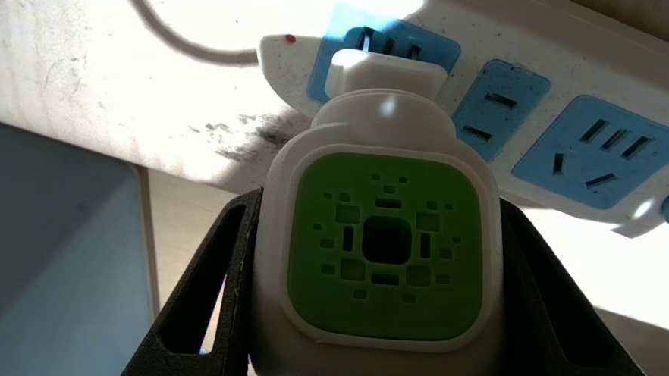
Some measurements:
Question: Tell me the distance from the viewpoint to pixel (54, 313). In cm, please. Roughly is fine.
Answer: I'd say 103 cm.

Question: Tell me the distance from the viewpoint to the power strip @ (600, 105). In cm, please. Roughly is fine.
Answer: I'd say 16 cm.

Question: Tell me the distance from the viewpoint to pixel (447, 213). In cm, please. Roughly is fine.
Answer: I'd say 10 cm.

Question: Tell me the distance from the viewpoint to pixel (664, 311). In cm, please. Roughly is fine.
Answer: I'd say 24 cm.

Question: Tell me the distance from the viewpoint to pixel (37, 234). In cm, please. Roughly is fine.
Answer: I'd say 103 cm.

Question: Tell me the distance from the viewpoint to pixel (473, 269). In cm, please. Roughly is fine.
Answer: I'd say 10 cm.

